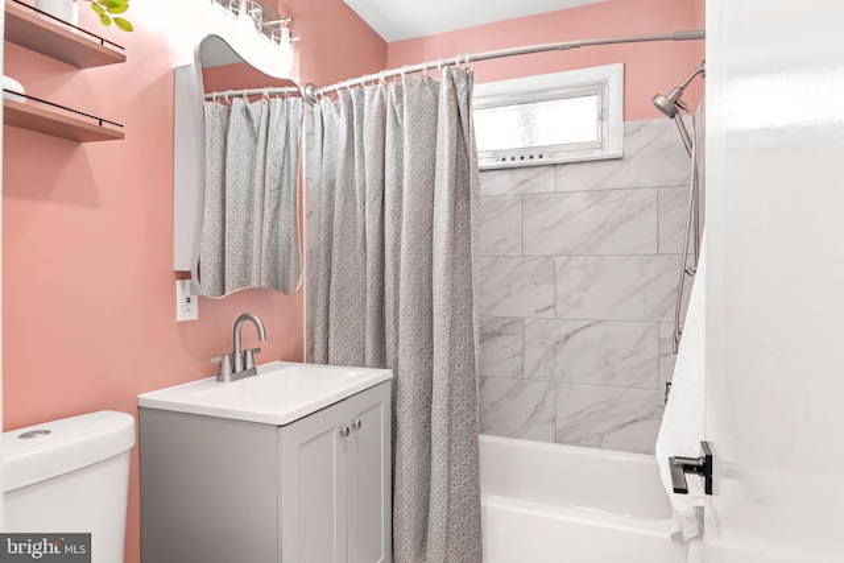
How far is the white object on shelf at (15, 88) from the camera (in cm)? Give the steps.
Edges: (2, 75), (24, 102)
Real span ≈ 7.5 cm
Apparent span = √((24 − 2)² + (102 − 75)²) = 35 px
Focal length ≈ 500 px
Distance = focal length × real span / apparent span = 500 × 7.5 / 35 = 107.1 cm
